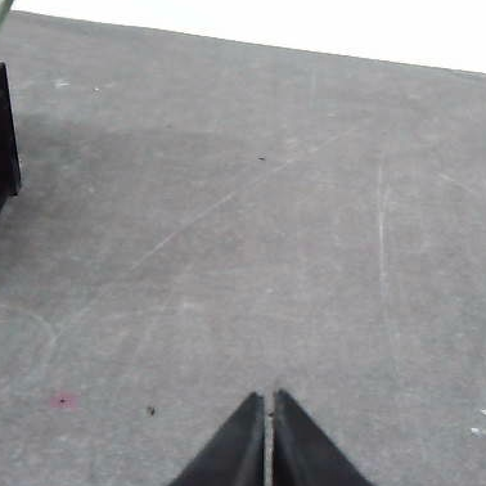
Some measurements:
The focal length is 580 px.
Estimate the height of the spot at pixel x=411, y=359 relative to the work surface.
Roughly 0.0 cm
